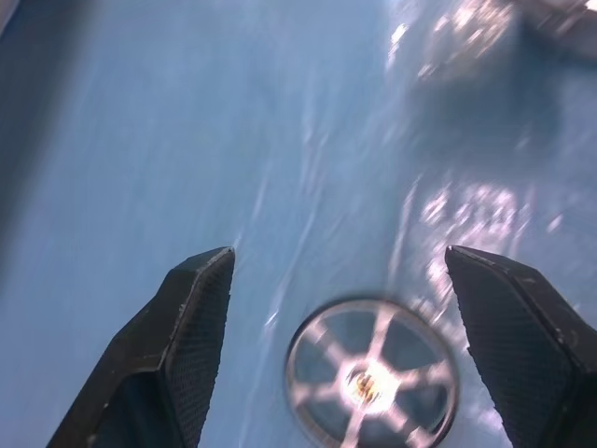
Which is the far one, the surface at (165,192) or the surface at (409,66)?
the surface at (165,192)
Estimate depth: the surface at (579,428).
6.0 centimetres
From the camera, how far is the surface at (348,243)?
22.9 centimetres
